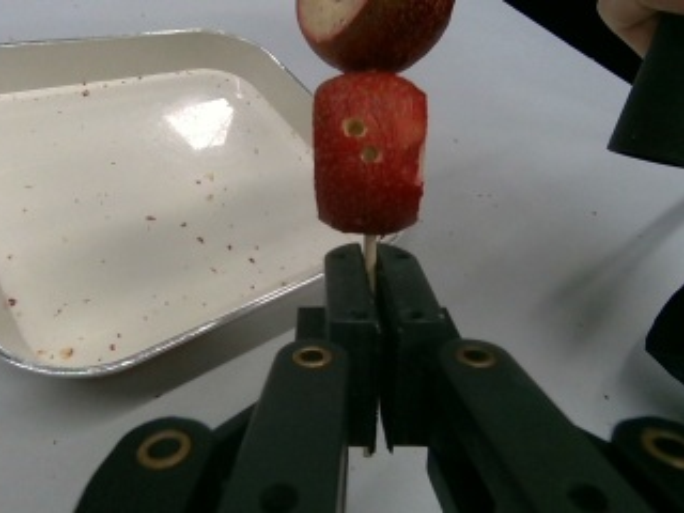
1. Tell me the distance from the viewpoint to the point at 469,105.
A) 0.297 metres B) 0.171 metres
A
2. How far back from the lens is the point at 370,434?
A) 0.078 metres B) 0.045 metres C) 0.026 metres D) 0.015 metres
A
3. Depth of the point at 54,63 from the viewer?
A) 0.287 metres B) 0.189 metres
B
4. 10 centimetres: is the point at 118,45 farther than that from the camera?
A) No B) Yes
B
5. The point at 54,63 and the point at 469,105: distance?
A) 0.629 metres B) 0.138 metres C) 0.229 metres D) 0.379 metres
C
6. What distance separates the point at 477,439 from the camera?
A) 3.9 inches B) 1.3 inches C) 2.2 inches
C
